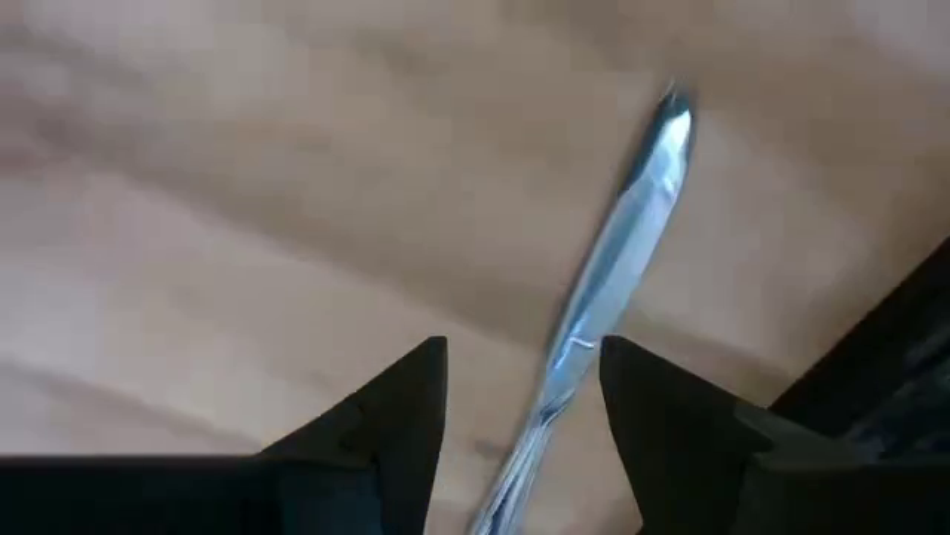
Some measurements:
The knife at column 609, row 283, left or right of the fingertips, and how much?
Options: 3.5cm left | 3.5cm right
3.5cm right
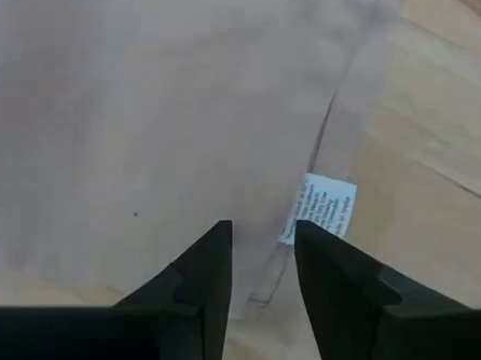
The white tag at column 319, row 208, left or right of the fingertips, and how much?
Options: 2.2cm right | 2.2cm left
2.2cm right
